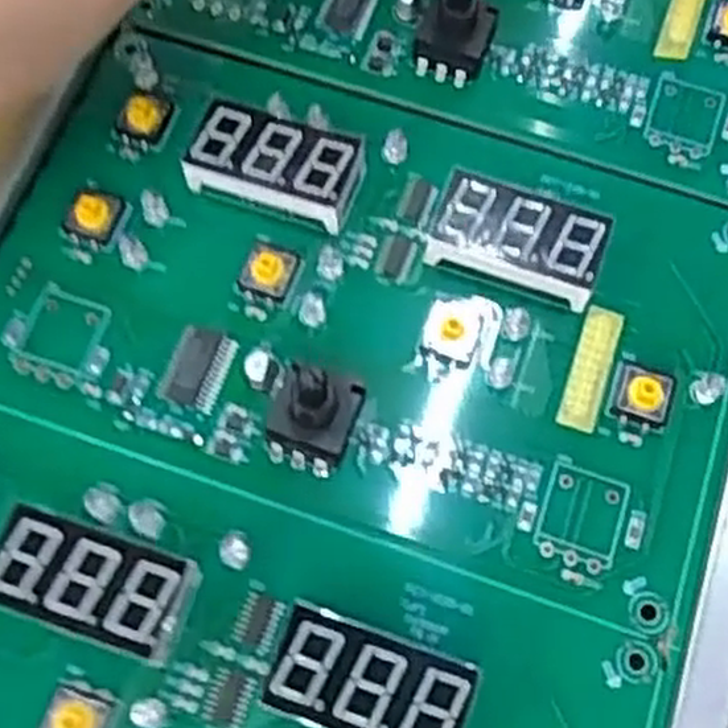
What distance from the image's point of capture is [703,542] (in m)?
0.213

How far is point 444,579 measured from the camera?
209 mm

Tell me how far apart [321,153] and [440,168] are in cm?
3.0

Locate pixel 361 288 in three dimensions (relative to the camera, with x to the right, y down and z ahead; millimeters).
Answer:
(-1, -17, 230)

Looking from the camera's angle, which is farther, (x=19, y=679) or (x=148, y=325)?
(x=148, y=325)

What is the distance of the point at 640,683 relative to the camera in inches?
8.01

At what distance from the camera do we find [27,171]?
9.34 inches

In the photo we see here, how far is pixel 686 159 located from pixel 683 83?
0.070 feet

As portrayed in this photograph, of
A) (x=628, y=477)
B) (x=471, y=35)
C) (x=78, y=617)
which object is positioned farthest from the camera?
(x=471, y=35)

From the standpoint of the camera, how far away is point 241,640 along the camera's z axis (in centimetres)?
20.4

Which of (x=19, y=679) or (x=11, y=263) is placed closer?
(x=19, y=679)

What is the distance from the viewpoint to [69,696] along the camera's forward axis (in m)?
0.199

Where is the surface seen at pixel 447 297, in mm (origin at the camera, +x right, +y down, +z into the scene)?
(19, -15, 229)

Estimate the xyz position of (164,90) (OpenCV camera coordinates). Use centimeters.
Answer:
(-5.0, -6.8, 25.0)

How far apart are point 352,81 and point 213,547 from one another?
119 millimetres

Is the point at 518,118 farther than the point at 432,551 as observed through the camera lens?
Yes

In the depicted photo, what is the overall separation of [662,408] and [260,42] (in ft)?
0.439

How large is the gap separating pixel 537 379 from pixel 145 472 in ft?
0.286

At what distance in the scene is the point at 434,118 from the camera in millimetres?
246

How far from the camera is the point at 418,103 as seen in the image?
0.815 ft

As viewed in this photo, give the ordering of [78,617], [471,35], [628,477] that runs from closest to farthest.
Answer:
[78,617] → [628,477] → [471,35]

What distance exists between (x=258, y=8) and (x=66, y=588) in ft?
0.494

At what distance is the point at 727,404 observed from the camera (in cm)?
22.0
